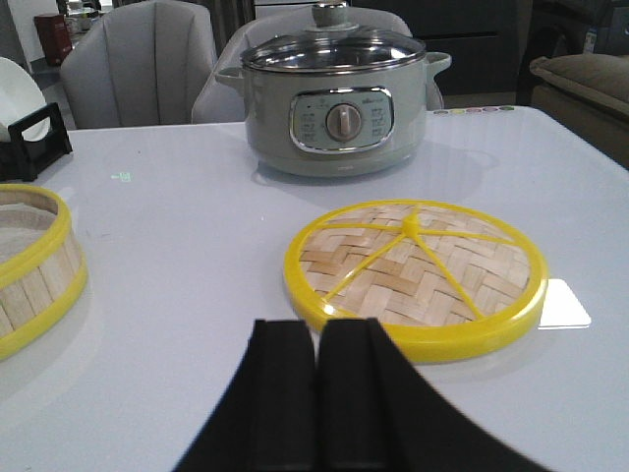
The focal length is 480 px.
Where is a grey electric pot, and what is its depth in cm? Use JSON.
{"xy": [332, 92], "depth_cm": 53.9}
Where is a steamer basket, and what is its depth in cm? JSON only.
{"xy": [42, 261], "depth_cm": 38.5}
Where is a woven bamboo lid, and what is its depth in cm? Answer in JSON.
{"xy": [453, 280], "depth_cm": 36.9}
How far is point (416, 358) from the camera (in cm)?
33.6
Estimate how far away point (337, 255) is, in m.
0.412
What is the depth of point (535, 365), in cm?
33.4
